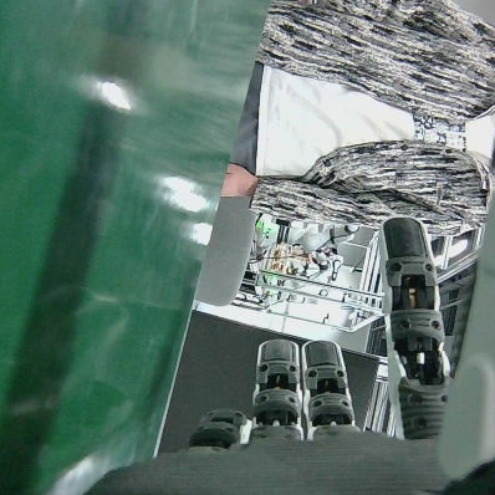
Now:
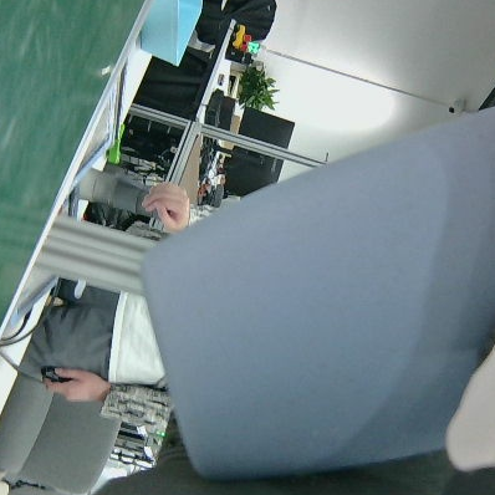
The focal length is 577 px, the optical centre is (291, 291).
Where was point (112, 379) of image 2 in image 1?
[259, 172]
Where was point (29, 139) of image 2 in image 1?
out of view
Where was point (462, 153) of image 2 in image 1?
out of view
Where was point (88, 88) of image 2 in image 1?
out of view
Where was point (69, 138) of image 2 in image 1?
out of view
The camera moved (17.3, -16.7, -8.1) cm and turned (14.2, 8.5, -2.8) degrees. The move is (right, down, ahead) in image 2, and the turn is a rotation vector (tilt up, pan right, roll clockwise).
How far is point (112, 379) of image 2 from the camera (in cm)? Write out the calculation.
Same point in image 1: (259, 172)
Lens distortion: small
Without the rotation = (259, 172) rotated by (-14.2, -8.5, 2.8) degrees = (175, 312)
Shift in y = 312 − 379 = -67 px
Pixels from centre = 312 − 291 = 21 px
Depth = (focal length × move down − pixels from centre × move ahead) ÷ shift = (577 × (-16.7) − 21 × (-8.1)) ÷ (-67) = (-9635.9 − (-170.1)) ÷ (-67) = -9465.8 ÷ (-67) = 141.3 cm
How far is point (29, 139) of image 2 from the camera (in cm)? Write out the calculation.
Same point in image 1: out of view, so can't triangulate
Depth by eye ≈ 36.9 cm
